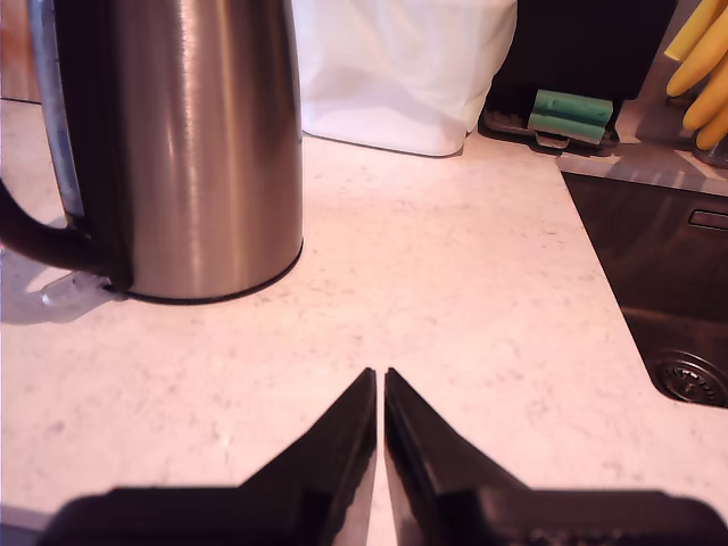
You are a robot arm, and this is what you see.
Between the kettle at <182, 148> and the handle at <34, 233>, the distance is 0.09 meters.
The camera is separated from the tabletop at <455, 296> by 0.38 meters.
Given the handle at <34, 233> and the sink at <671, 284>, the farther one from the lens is the sink.
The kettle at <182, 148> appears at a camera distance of 0.28 meters.
